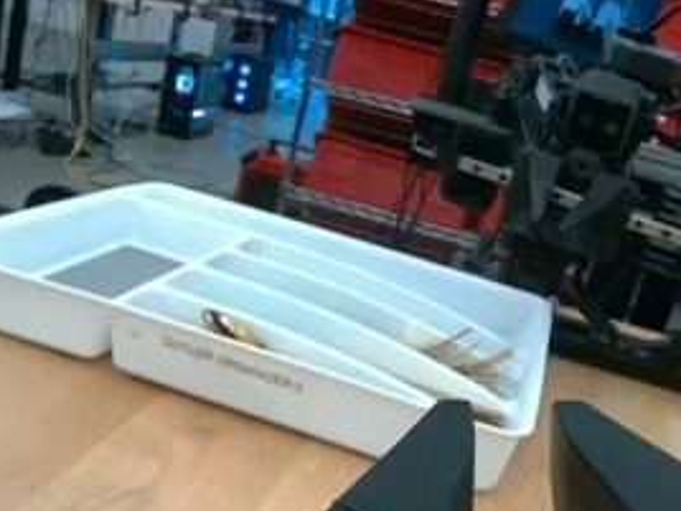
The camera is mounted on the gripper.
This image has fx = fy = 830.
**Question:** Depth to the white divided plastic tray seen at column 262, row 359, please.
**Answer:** Looks like 48.4 cm.

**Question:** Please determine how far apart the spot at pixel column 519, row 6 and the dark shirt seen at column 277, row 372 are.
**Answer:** I can't answer that: there isn't a dark shirt in the photo.

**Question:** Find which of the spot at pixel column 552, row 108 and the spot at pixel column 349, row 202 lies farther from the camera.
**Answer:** the spot at pixel column 349, row 202

